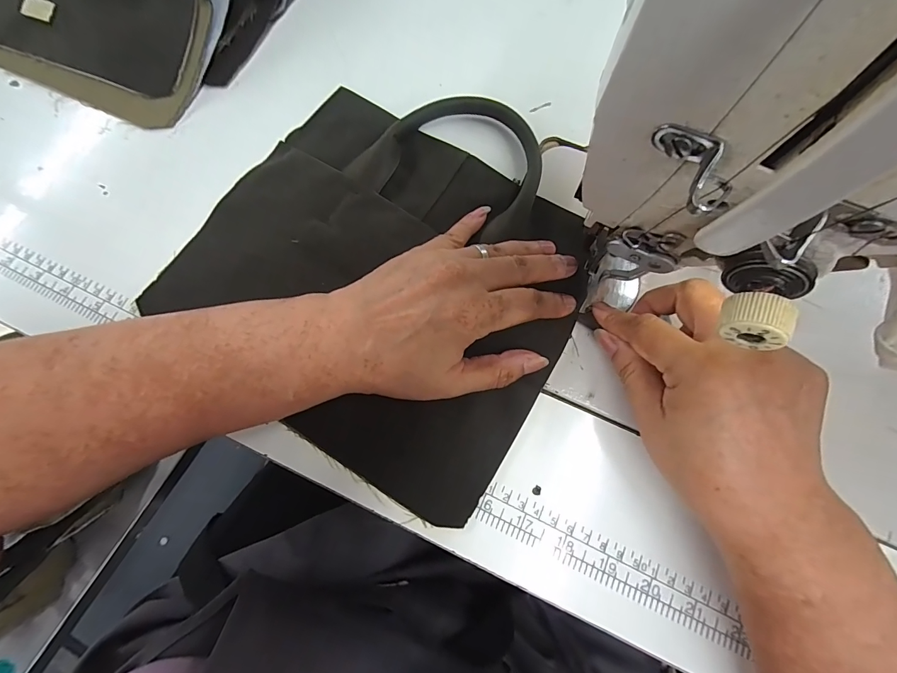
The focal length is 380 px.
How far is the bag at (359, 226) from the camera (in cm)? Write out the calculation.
Edges: (219, 199), (521, 429)
Real span ≈ 25.6 cm
Span in pixels = sqrt((521 - 219)^2 + (429 - 199)^2) = 380 px
Depth = focal length * real span / span in pixels = 380 * 25.6 / 380 = 25.6 cm
